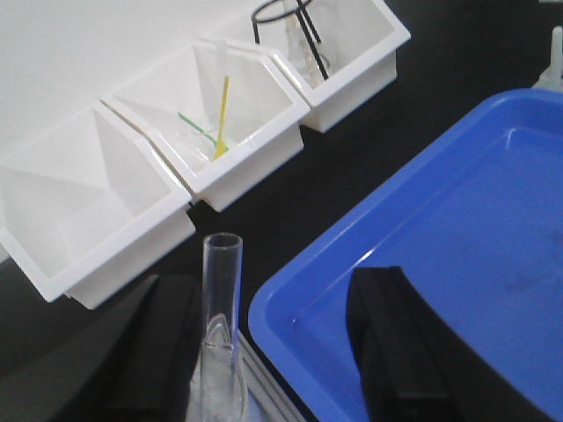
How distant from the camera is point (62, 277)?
1.254 feet

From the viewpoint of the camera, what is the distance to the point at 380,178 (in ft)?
1.39

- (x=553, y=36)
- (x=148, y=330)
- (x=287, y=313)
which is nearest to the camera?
(x=148, y=330)

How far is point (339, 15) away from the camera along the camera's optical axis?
1.827 feet

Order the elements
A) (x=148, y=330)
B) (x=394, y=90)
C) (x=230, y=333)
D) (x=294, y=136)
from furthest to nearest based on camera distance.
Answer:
(x=394, y=90)
(x=294, y=136)
(x=230, y=333)
(x=148, y=330)

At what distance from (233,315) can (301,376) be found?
9.1 centimetres

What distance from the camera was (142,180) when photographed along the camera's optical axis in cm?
49.3

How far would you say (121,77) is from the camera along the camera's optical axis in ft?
1.87

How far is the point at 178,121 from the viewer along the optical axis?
2.017ft

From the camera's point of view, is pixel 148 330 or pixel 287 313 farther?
pixel 287 313

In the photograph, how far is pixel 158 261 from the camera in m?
0.45

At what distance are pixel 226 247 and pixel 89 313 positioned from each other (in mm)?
303

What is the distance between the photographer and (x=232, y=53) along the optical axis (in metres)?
0.51

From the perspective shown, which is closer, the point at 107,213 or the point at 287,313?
the point at 287,313

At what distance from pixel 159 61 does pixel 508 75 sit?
42.6 cm

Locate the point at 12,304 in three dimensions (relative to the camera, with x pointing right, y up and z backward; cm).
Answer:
(-29.1, -12.6, -49.2)

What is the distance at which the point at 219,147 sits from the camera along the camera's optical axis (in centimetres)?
51.8

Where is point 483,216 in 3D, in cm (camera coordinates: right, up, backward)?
(16.7, -1.9, -34.3)

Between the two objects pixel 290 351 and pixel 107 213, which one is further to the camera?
pixel 107 213

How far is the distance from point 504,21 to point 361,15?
0.624 ft

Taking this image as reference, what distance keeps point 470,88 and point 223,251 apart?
1.311ft

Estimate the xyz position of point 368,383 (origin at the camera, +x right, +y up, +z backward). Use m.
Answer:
(0.020, -0.039, -0.088)

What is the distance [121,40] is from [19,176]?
21.0 cm
